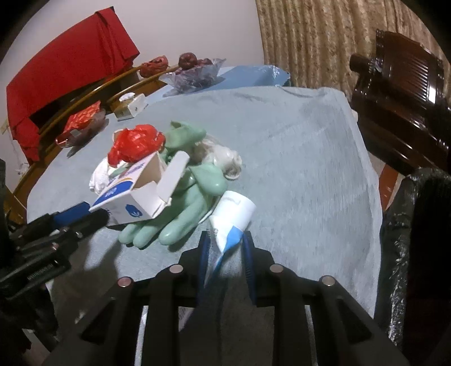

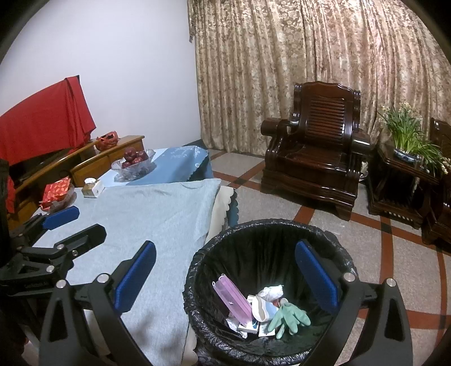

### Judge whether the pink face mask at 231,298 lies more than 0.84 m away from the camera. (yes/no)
No.

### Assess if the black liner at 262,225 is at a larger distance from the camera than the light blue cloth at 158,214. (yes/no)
No.

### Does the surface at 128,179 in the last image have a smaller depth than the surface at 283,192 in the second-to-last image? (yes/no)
No.

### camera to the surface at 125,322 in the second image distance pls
0.229 m.

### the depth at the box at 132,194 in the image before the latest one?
0.121 m.

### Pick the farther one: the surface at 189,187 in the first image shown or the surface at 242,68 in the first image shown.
The surface at 242,68 in the first image shown.

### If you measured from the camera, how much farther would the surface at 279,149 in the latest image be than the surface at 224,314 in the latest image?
0.944 m.

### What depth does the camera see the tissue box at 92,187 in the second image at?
0.666 m.

